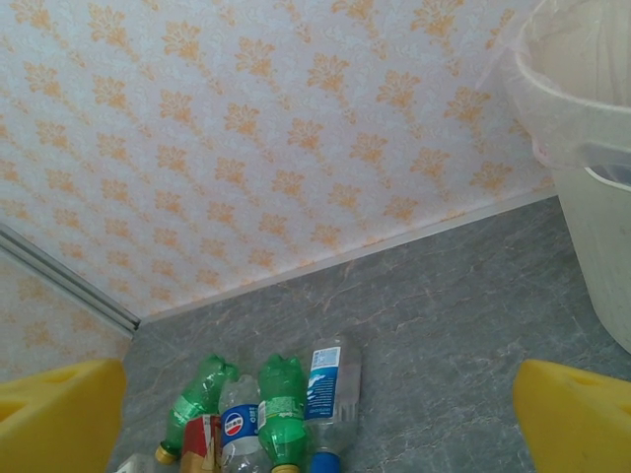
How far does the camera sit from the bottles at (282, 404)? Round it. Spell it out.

forty-seven centimetres

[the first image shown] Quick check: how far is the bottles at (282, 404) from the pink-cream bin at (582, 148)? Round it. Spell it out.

forty-one centimetres

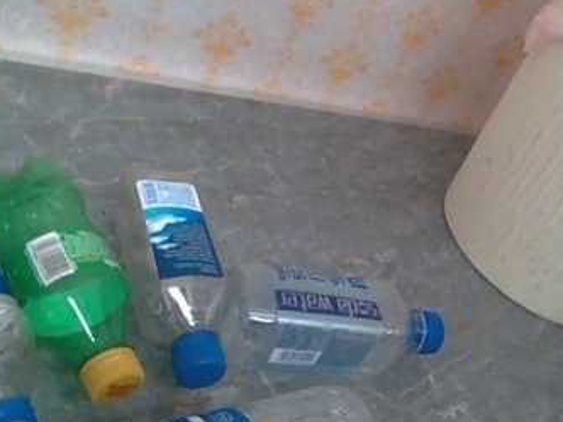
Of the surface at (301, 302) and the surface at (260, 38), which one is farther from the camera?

the surface at (260, 38)

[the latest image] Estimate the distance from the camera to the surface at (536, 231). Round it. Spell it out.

fifty-six centimetres

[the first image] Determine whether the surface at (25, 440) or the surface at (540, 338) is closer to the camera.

the surface at (25, 440)

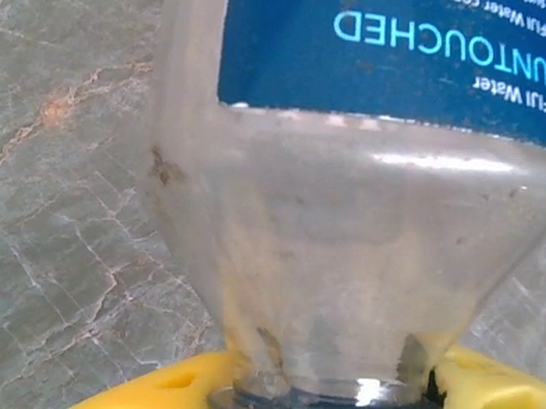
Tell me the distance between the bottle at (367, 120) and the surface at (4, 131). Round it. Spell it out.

twenty centimetres

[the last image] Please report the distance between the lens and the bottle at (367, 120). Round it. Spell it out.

five centimetres

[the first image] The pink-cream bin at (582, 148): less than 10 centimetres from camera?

nope

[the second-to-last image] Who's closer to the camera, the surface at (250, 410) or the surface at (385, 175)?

the surface at (250, 410)

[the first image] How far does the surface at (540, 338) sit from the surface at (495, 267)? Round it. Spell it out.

eleven centimetres

